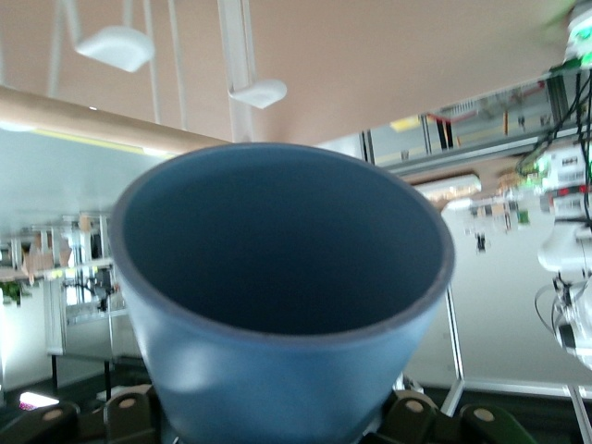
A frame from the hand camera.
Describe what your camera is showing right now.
A blue cup is held open-end up in the picture between dark gripper fingers, with a cluttered lab-like room, metal framing and white robotic equipment behind it.
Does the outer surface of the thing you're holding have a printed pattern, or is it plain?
It is plain, with no printed pattern.
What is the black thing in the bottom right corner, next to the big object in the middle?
It is one of the dark fingers of your gripper.
point (371, 357) further than 30 mm from cam
Answer yes or no.
Yes.
Tell me how far into the scene the cup @ (277, 277) sits, measured from the camera.
133 mm.
